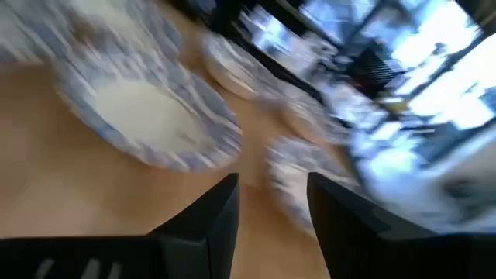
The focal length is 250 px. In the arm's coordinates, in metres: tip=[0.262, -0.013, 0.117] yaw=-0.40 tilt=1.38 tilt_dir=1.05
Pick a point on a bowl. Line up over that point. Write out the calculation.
Bowl: at (150, 107)
Where the gripper would land: below the image
Gap right in the image ≈ -0.082 m
Gap up in the image ≈ 0.186 m
Image right, in the arm's axes = (cos(yaw), sin(yaw)) = (cos(-0.40), sin(-0.40)) = (0.921, -0.389)
Image up, in the arm's axes = (-sin(yaw), cos(yaw)) = (0.389, 0.921)
Move = gap right × image right + gap up × image up = -0.082 × (0.921, -0.389) + 0.186 × (0.389, 0.921) = (-0.003, 0.203) m
New position = tip + move = (0.262, -0.013) + (-0.003, 0.203) = (0.259, 0.190) m
Length of the move = √((-0.003)² + 0.203²) = 0.203 m
Lined up before moving (within 0.02 m)? 0.203 ≥ 0.02, so no
